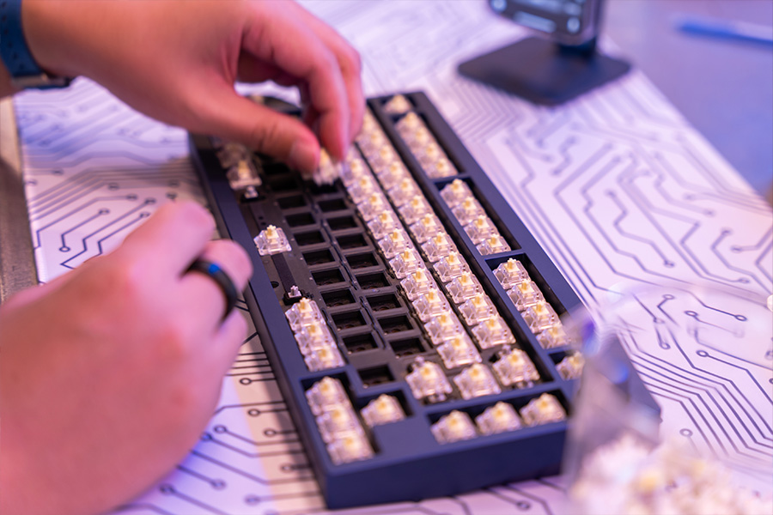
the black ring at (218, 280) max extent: 2.5 cm
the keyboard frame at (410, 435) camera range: 51.8 cm
